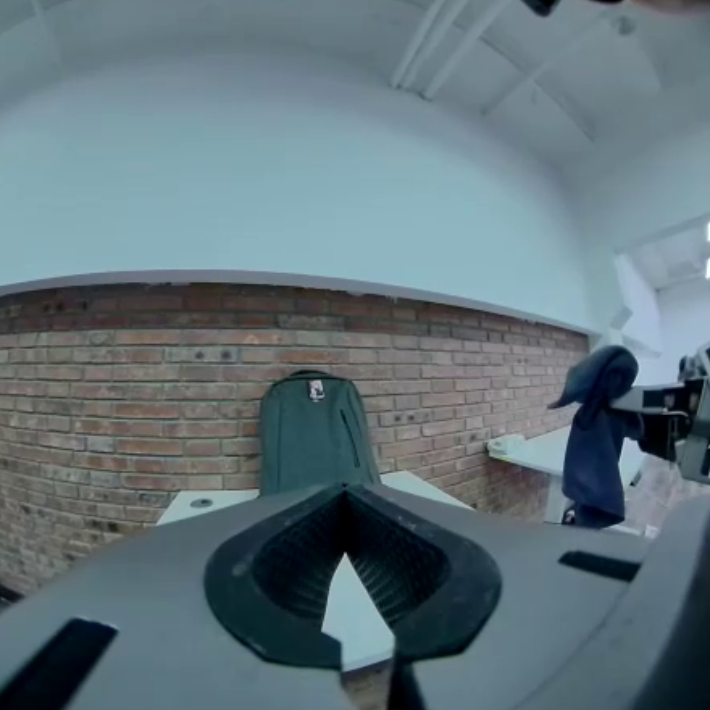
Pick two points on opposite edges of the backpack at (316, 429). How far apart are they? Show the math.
Physical span ~ 27.7 cm
Opposite edges: (262, 435), (367, 424)
Span in the image = sqrt((367 - 262)**2 + (435 - 424)**2) = 106 px
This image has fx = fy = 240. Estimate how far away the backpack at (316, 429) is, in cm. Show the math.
Distance from the camera = focal length * physical span / span in the image = 240 * 27.7 / 106 = 62.7 cm
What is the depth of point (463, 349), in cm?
100.9
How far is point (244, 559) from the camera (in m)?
0.053
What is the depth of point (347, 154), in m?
0.757
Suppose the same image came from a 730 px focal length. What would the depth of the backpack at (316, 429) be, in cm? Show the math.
Distance from the camera = focal length * physical span / span in the image = 730 * 27.7 / 106 = 190.8 cm
